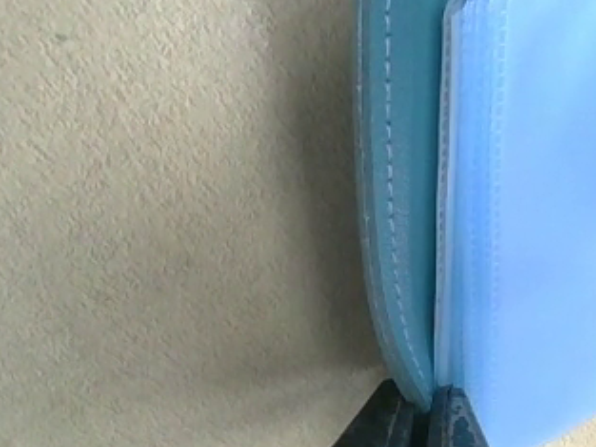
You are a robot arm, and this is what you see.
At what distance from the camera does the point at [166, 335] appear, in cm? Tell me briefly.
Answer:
In this image, the depth of the point at [166, 335] is roughly 13.9 centimeters.
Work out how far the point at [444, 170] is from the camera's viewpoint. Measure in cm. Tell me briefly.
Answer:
Looking through the camera, the point at [444, 170] is about 11.3 centimeters away.
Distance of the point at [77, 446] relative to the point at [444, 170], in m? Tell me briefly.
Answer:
Straight-line distance, the point at [444, 170] to the point at [77, 446]: 0.079 meters.
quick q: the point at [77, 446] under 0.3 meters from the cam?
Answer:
yes
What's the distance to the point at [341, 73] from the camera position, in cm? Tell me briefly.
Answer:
In camera coordinates, the point at [341, 73] has a depth of 12.5 centimeters.
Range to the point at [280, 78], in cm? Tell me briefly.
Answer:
The point at [280, 78] has a depth from the camera of 12.3 centimeters.
